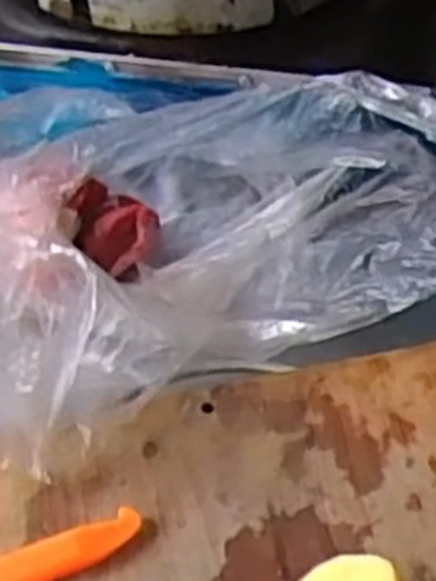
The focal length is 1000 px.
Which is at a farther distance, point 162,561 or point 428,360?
point 428,360

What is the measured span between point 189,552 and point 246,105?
0.227m

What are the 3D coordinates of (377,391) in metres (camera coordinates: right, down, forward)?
(0.084, 0.053, 0.518)

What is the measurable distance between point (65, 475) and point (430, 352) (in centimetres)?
20.3

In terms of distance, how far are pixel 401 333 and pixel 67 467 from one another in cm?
20.3

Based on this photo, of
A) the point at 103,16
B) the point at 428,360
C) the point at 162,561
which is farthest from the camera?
the point at 103,16

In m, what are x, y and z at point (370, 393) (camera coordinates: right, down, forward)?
(0.080, 0.054, 0.518)

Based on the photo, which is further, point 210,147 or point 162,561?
point 210,147

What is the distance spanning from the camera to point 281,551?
1.551ft

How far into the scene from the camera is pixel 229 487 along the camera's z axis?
0.500 metres

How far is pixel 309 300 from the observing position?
0.560 metres

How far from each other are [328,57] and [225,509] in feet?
0.911

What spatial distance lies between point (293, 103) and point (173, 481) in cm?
20.1

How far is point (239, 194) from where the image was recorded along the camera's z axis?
1.980 feet

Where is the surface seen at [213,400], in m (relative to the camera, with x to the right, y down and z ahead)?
(-0.002, 0.058, 0.528)

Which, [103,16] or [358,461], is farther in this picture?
[103,16]

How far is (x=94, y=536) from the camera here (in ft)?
1.573

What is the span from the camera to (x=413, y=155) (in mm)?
494

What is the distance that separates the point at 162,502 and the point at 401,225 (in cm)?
19.1

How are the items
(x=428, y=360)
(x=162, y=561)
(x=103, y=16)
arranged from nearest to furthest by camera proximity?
(x=162, y=561) < (x=428, y=360) < (x=103, y=16)

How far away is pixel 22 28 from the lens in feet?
2.095

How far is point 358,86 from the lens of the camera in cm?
47.7

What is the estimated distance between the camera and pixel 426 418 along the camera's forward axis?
0.505 metres
